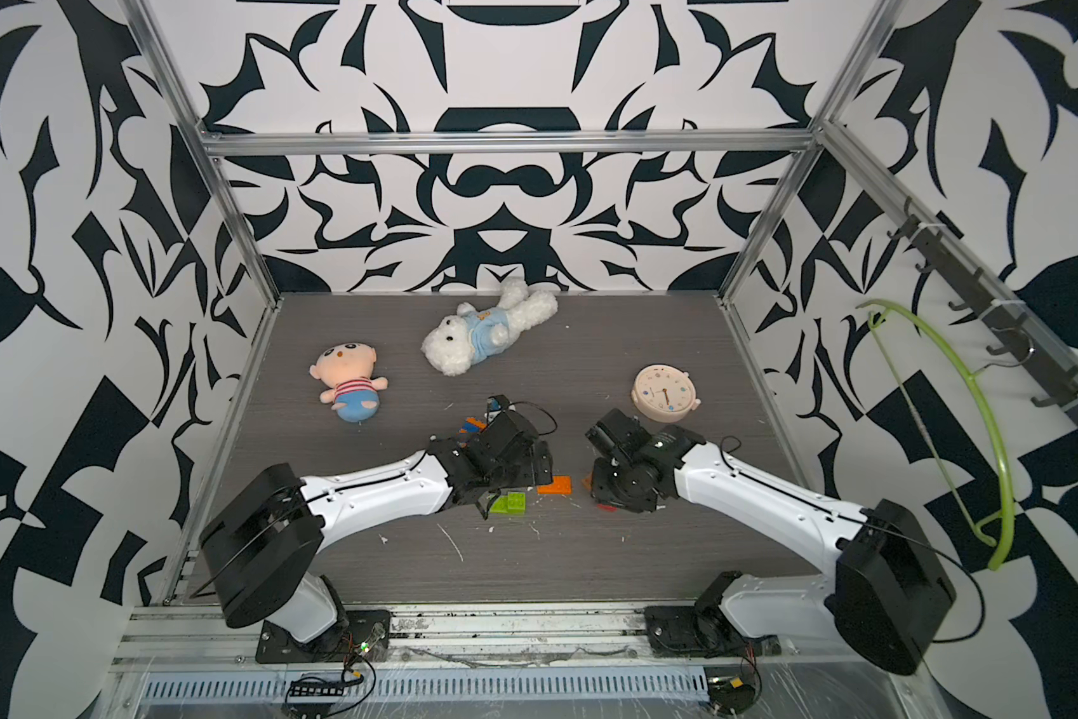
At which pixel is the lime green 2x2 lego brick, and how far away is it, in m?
(515, 500), 0.868 m
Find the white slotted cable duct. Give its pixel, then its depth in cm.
(258, 686), 71.2 cm
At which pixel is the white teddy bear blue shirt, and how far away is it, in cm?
(460, 340), 102.4 cm
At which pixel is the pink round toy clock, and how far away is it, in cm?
(659, 390), 102.4 cm
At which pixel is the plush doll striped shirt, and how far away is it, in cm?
(350, 366), 99.0 cm
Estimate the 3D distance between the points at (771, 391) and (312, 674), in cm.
107.2
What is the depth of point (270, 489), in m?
0.448
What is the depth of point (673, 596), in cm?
79.5
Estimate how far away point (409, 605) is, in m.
0.784
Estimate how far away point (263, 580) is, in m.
0.424
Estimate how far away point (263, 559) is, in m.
0.431
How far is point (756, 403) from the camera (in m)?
1.038
